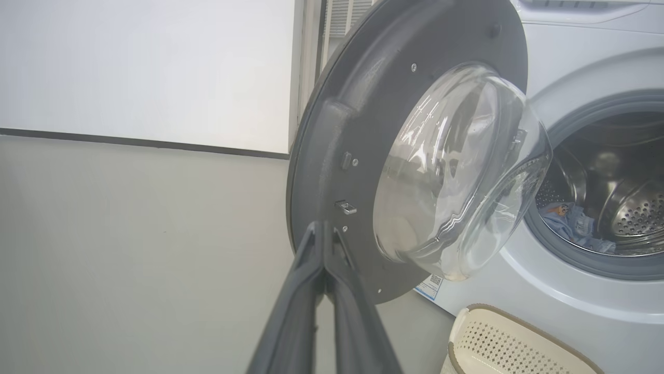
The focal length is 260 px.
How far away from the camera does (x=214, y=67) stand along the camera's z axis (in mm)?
1401

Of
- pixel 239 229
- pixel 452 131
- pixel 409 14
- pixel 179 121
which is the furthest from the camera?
pixel 179 121

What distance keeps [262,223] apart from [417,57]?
2.902 feet

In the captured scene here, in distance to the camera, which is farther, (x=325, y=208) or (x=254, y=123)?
(x=254, y=123)

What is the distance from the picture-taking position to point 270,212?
1.053 metres

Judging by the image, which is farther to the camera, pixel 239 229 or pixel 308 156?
pixel 239 229

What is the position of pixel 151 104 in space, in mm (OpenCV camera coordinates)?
(-1063, -454, 1458)

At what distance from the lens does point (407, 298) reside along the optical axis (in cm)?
71.9

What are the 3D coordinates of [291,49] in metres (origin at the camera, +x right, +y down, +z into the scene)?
(-0.223, -0.727, 1.380)

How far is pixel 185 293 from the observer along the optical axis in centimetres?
65.2

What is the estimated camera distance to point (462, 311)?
52.4 centimetres

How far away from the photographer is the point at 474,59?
10.65 inches

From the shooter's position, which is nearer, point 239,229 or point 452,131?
point 452,131

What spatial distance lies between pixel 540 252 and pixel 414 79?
50.7 centimetres

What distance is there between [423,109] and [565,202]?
0.571 m

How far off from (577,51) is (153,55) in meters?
1.771

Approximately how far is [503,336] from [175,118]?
1.774m

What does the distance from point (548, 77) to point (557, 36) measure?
66 millimetres

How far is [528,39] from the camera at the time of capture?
426mm

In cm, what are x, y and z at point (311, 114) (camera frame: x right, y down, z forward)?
(-1.7, -5.5, 20.9)

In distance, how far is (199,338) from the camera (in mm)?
550

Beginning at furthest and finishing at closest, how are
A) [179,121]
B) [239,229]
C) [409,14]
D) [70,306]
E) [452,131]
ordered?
[179,121]
[239,229]
[70,306]
[452,131]
[409,14]

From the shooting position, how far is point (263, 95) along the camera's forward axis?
146.2cm
